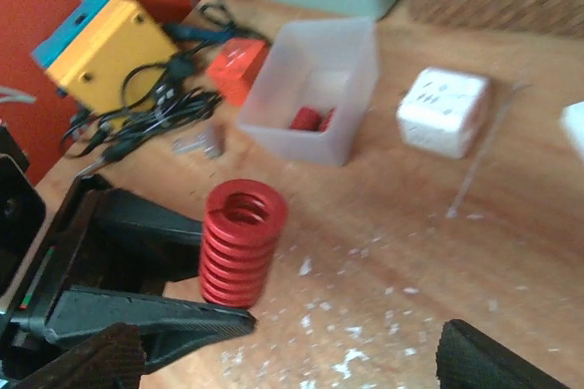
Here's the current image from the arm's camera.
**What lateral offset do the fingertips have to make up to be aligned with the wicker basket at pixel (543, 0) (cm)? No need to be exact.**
22 cm to the right.

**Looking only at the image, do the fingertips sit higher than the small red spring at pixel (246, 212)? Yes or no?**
No.

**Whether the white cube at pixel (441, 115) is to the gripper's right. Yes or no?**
Yes.

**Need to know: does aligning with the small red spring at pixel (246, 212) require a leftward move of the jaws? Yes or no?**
Yes.

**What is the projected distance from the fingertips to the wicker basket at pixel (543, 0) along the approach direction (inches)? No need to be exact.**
13 in.

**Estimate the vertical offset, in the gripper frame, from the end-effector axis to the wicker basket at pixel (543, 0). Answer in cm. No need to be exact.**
8 cm up.

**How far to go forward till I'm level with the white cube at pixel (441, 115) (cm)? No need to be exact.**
26 cm.

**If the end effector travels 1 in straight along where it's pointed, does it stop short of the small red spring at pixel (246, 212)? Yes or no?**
Yes.

